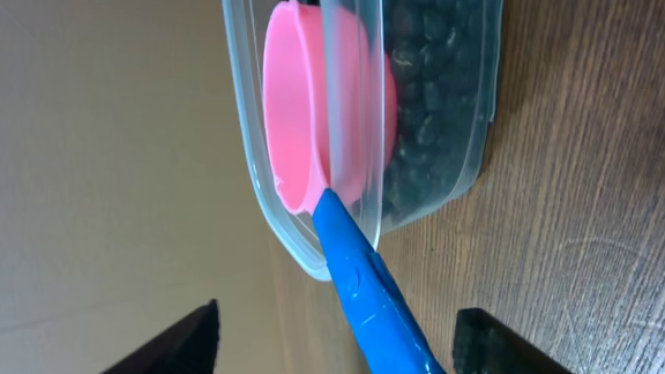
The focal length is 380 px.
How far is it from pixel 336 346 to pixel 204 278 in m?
0.241

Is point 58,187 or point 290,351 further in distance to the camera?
point 290,351

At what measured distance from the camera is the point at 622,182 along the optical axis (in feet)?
0.347

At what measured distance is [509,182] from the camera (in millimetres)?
143

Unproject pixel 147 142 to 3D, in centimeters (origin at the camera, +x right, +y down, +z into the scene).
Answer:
(-22.0, -5.3, 44.9)

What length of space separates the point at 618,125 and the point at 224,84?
436mm

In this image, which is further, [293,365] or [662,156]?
[293,365]

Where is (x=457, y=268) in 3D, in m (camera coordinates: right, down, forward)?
(0.061, 0.040, 0.181)

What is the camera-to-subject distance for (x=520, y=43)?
0.416 ft

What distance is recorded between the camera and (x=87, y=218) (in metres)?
0.446

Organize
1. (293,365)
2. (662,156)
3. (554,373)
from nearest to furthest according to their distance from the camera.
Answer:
(554,373) < (662,156) < (293,365)

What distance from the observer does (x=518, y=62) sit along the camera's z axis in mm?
129

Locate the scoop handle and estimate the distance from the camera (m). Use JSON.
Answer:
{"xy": [382, 326], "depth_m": 0.078}

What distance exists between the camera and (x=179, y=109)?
0.453 m

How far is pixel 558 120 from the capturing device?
0.393ft

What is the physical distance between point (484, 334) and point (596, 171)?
69 mm

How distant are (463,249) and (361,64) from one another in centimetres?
11.6

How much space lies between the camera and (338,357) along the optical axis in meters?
0.375
